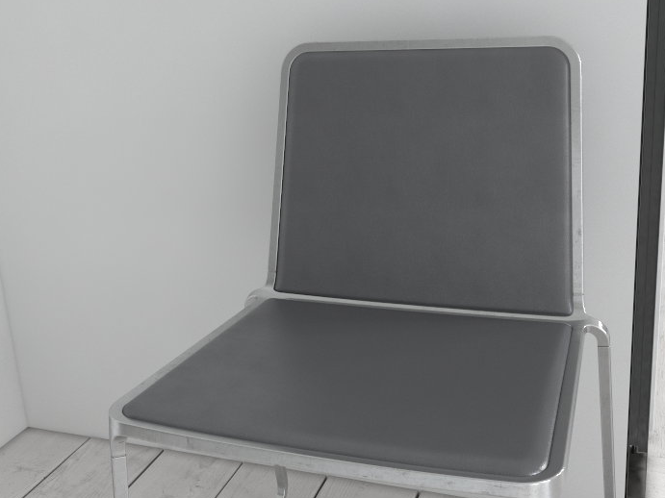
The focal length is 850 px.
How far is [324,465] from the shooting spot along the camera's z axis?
2.68ft

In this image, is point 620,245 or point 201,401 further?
point 620,245

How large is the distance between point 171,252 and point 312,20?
19.8 inches

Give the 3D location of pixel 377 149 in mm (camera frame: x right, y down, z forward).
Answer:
(63, -139, 1186)

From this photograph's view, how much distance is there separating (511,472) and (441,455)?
7 centimetres

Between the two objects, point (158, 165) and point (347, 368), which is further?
point (158, 165)

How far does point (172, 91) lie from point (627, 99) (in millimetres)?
733

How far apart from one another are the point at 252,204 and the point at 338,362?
0.51m

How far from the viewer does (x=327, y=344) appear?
3.51ft

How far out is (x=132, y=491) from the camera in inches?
62.1

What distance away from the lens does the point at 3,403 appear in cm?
175

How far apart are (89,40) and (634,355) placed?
1.12m

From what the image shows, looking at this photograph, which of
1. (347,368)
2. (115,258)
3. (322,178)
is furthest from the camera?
(115,258)

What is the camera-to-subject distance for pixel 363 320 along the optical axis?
1.14 m

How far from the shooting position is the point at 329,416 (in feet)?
2.91

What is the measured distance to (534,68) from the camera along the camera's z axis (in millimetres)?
1103

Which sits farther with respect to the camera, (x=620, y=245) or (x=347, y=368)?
(x=620, y=245)

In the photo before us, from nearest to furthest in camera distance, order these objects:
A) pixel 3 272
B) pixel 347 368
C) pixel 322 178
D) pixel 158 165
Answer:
pixel 347 368 < pixel 322 178 < pixel 158 165 < pixel 3 272

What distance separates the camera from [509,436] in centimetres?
83

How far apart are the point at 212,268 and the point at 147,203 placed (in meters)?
0.17

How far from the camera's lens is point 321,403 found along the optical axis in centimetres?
92

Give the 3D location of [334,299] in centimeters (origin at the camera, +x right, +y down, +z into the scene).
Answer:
(0, 7, 123)

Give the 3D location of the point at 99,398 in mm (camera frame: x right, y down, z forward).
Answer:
(-468, 300, 1727)
